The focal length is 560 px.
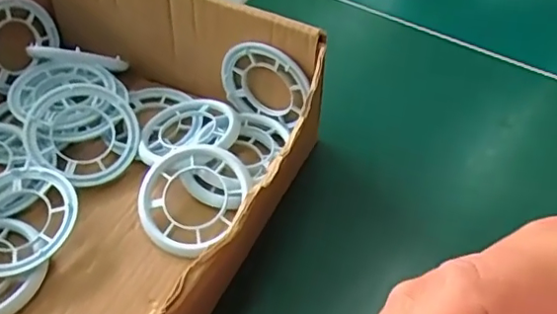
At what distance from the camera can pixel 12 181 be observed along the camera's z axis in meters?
0.281

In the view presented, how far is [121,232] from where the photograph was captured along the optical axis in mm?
281

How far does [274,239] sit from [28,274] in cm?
11.6

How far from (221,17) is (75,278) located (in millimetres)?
151

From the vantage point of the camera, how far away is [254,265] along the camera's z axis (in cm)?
27.7

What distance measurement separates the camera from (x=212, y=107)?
325 millimetres

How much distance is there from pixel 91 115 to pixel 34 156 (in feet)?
0.125

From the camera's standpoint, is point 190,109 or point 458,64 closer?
point 190,109

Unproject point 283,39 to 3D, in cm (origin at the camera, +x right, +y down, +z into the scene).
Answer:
(0.3, -6.0, 28.7)

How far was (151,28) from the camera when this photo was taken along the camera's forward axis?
33.0 cm

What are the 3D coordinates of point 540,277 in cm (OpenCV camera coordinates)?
(6.8, 3.1, 14.6)

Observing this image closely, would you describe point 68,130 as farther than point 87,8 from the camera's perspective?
No

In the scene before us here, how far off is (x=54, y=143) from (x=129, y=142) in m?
0.039

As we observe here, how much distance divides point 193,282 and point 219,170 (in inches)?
4.08

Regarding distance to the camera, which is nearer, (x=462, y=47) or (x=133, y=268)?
(x=133, y=268)

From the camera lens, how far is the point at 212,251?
20.0cm

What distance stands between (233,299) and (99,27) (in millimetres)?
190

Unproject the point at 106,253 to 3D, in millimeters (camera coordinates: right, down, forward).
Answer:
(-84, 47, 274)

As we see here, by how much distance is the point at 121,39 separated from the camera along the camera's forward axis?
13.58 inches

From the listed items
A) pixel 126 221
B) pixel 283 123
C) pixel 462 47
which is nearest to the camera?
pixel 126 221

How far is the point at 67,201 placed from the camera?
27.1cm

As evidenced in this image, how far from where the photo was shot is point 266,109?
32.3cm

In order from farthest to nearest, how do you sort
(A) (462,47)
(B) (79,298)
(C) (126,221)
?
1. (A) (462,47)
2. (C) (126,221)
3. (B) (79,298)
